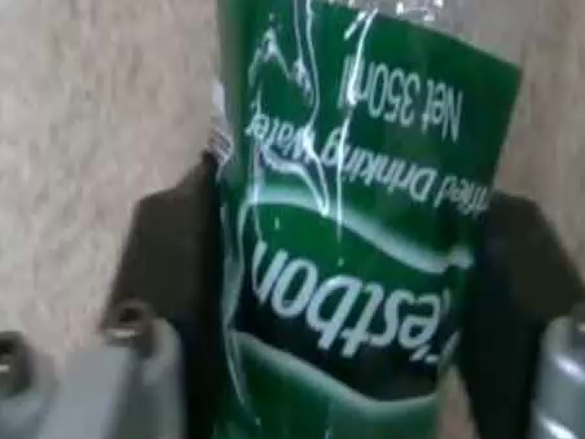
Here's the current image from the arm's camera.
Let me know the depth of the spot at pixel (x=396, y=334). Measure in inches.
4.0 inches or so.
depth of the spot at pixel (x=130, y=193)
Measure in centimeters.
17.8 centimeters.
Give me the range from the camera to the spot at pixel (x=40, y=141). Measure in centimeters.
The camera is 18.9 centimeters from the spot at pixel (x=40, y=141).
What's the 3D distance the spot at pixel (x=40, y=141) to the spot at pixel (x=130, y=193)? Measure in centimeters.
Looks like 3.4 centimeters.
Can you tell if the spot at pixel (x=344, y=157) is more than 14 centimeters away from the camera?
no
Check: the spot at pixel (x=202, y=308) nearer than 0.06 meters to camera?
no
